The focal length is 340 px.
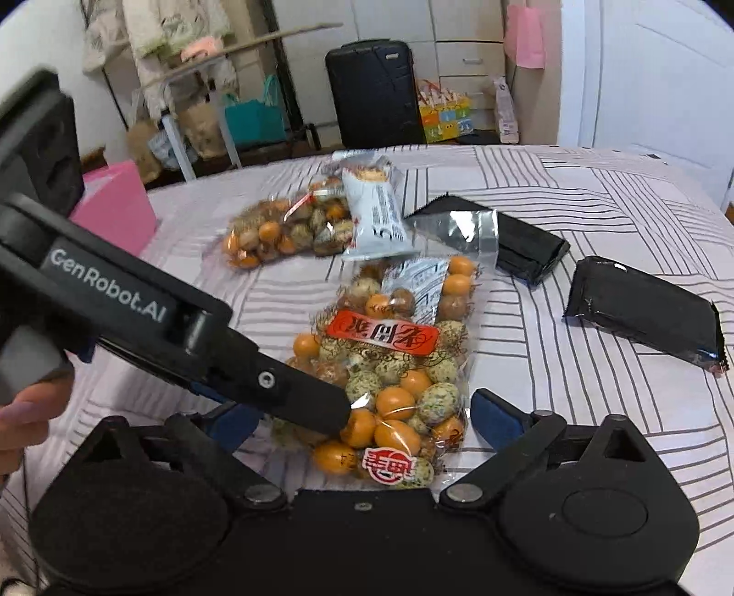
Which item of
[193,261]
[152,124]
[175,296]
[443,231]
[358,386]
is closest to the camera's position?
[175,296]

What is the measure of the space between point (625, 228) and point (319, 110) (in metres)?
1.615

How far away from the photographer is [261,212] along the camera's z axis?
0.275 meters

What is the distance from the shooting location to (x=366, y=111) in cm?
128.0

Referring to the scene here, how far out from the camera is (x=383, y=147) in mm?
1421

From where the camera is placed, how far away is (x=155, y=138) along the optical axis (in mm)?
1285

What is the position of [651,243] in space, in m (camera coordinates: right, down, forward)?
(0.248, -0.063, 0.208)

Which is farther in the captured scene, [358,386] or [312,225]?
[312,225]

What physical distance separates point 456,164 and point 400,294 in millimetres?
245

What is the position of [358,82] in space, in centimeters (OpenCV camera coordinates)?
(-0.9, -97.5, 117.5)

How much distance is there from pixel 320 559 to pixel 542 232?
9.70 inches

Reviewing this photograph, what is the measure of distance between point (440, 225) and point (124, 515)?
20.8cm

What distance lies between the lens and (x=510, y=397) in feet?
0.504

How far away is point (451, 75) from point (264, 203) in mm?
1564

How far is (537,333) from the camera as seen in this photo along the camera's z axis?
6.99 inches

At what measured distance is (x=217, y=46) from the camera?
0.764 meters

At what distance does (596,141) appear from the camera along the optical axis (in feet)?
2.939

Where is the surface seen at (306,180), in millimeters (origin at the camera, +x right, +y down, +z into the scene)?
(-65, -163, 381)

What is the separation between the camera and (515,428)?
0.313ft

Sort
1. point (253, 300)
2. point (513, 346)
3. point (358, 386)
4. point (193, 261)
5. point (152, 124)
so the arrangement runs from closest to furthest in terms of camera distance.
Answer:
point (358, 386) → point (513, 346) → point (253, 300) → point (193, 261) → point (152, 124)

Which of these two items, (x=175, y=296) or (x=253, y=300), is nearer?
(x=175, y=296)

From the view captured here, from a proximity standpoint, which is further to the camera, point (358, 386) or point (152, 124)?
point (152, 124)

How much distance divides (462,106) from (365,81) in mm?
511
